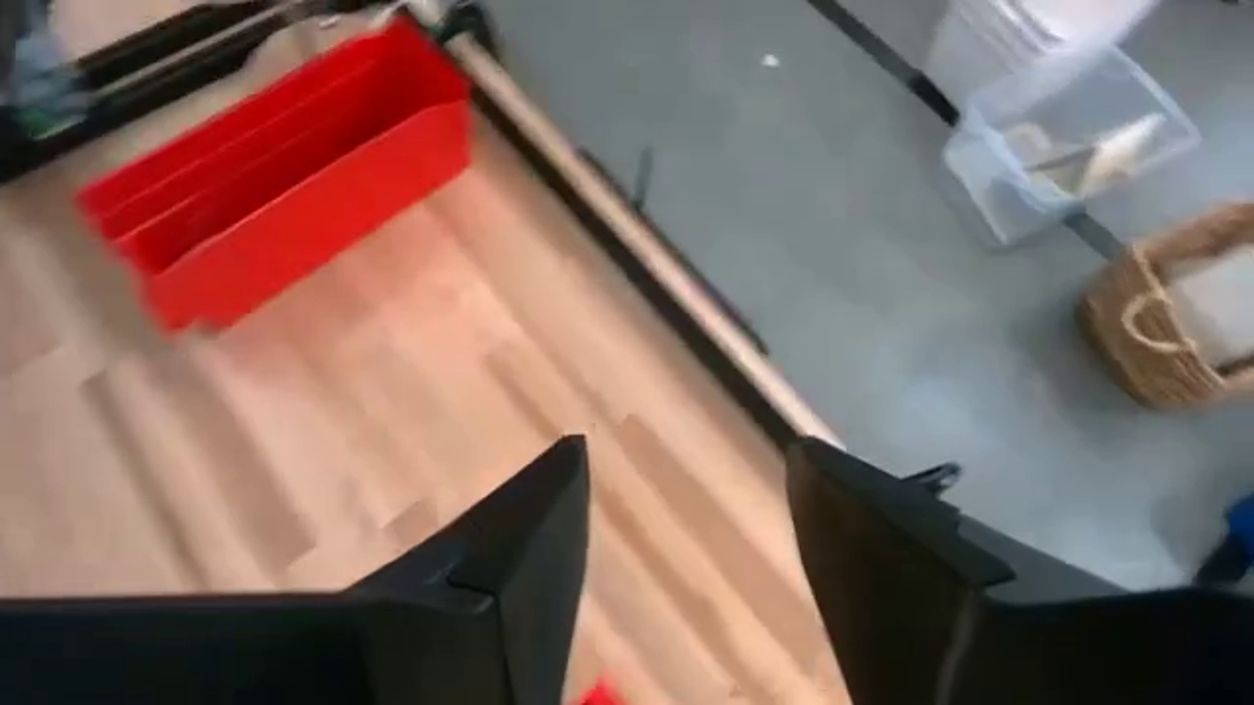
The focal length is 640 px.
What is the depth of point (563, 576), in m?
0.082
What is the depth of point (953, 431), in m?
1.447
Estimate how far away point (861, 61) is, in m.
1.840
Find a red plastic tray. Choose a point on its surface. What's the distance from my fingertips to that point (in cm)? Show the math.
Where the fingertips would meet: at (705, 466), depth ≈ 10.9 cm
Red plastic tray: at (206, 257), depth ≈ 45.5 cm
Ahead = object depth − fingertip depth = 45.5 − 10.9 = 34.6 cm
Right of the fingertips ≈ -32.6 cm
Down from the fingertips ≈ -9.1 cm
Straight-line distance = √(ahead² + right² + down²) = √(34.6² + (-32.6)² + (-9.1)²) = 48.4 cm
